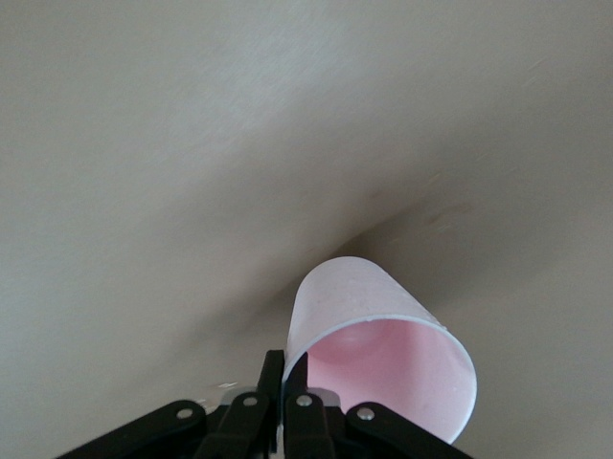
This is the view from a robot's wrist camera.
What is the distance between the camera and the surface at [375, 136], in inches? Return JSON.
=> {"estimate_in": 7.8}
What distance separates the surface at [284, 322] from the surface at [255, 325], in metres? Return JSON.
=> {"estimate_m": 0.018}
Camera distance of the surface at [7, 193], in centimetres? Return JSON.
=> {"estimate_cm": 20.2}
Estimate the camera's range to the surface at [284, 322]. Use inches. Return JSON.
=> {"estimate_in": 9.0}
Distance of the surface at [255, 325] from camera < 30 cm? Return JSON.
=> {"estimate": true}
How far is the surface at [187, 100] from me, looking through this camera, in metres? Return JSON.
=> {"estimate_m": 0.191}
